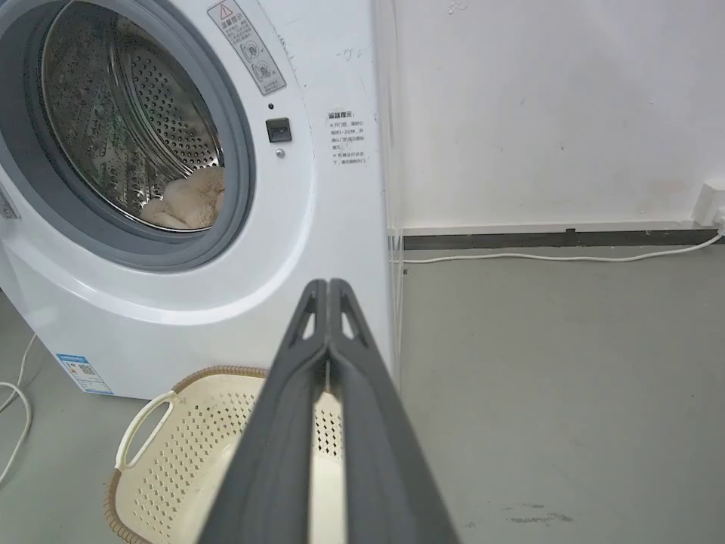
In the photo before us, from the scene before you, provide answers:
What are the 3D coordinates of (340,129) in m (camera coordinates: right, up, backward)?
(-0.021, 0.129, -0.347)

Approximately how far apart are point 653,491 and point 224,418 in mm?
629

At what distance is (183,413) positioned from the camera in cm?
52.8

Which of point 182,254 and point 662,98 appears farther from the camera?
point 662,98

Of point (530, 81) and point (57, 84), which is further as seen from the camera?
point (530, 81)

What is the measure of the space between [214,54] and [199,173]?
328 mm

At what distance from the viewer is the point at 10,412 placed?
2.260 feet

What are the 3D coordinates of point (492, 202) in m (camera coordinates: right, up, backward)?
(0.290, 0.157, -0.897)

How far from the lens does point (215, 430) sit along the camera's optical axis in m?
0.576

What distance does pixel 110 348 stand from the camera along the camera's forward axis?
1.904ft

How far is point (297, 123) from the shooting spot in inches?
14.38

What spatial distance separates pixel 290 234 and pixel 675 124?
0.798 metres

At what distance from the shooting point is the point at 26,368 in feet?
2.612

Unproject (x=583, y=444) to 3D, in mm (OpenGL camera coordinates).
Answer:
(332, -260, -576)

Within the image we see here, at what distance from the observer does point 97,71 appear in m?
0.541

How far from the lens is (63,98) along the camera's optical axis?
19.42 inches

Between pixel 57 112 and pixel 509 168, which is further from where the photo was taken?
pixel 509 168

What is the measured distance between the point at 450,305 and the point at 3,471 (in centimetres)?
94.4

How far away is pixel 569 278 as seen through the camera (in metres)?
0.878

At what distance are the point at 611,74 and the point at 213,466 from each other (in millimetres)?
993

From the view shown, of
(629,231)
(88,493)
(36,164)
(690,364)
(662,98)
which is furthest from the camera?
(629,231)

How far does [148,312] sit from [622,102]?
3.045 ft

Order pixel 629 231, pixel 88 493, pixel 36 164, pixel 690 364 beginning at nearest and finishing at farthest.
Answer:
1. pixel 36 164
2. pixel 88 493
3. pixel 690 364
4. pixel 629 231
